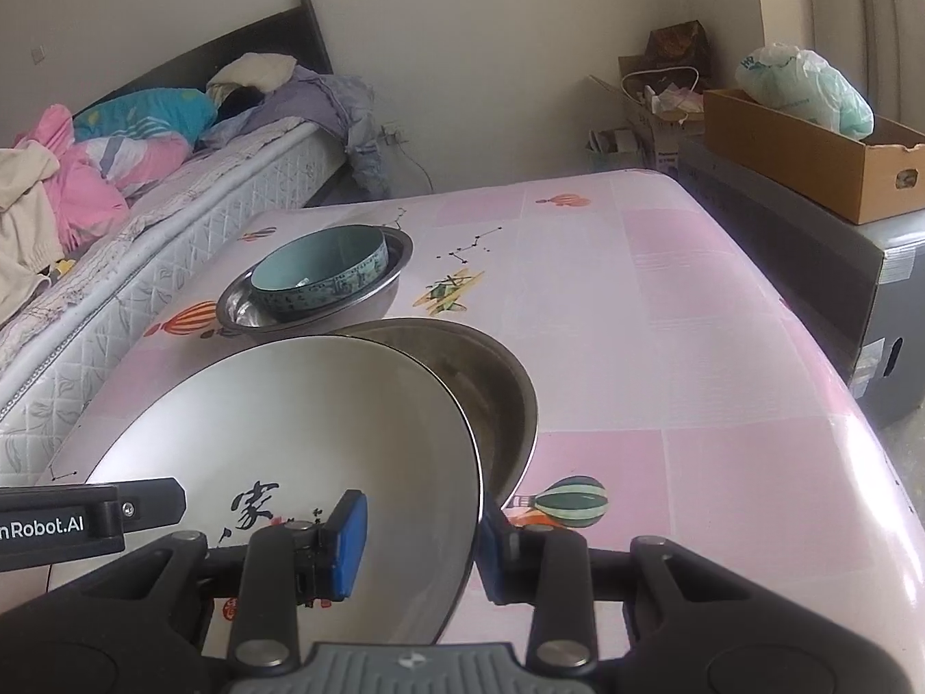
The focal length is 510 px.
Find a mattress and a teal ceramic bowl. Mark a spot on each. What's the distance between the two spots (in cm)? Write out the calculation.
Mattress: pixel (7, 433), depth ≈ 55.0 cm
Teal ceramic bowl: pixel (285, 273), depth ≈ 43.8 cm
Difference across the image ≈ 48.4 cm
Depth difference = 55.0 - 43.8 = 11.2 cm
Straight-line distance = √(difference across the image² + depth difference²) = √(48.4² + 11.2²) = 49.7 cm
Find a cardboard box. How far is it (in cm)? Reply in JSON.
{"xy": [658, 130], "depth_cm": 126.6}
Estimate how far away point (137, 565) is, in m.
0.08
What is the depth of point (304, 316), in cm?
37.4
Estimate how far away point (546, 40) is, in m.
1.48
